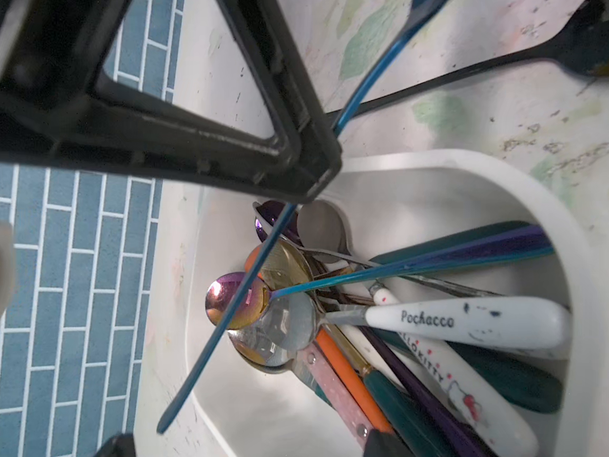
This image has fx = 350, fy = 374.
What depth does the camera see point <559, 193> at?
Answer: 157 millimetres
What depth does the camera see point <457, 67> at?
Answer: 196 millimetres
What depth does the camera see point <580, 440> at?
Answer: 91 millimetres
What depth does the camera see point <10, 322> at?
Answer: 487 millimetres
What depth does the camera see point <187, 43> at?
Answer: 537 millimetres
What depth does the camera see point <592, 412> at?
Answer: 90 millimetres
